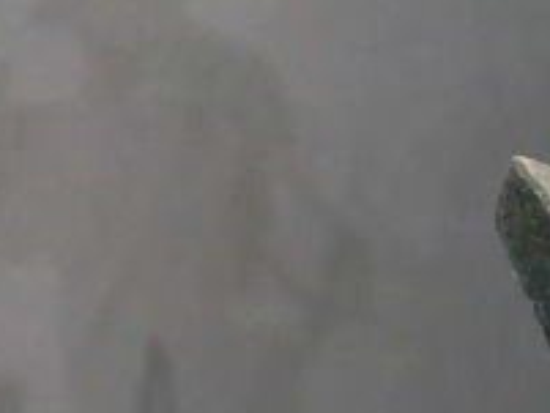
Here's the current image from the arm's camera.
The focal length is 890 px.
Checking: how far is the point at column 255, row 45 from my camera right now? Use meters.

0.371 meters.

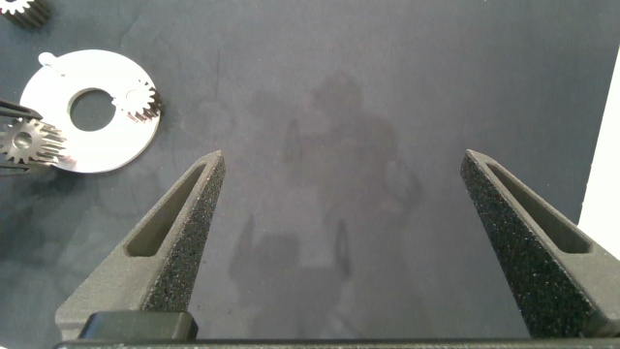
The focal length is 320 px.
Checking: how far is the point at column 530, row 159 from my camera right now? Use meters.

0.400 meters.

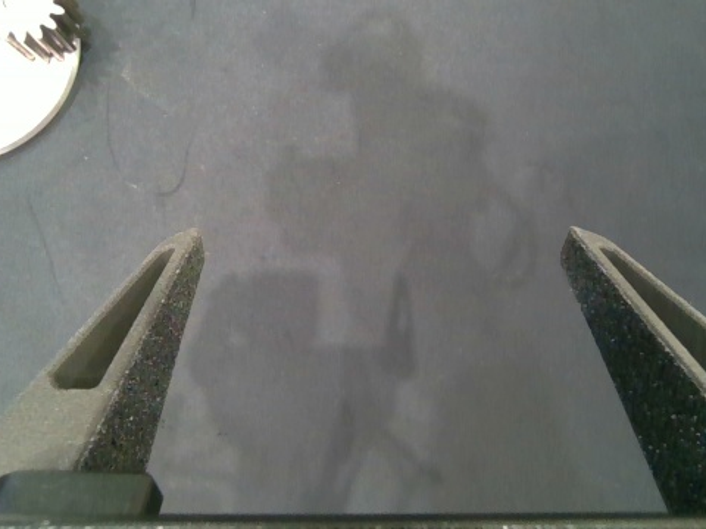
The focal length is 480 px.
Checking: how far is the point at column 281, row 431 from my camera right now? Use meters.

0.276 meters.

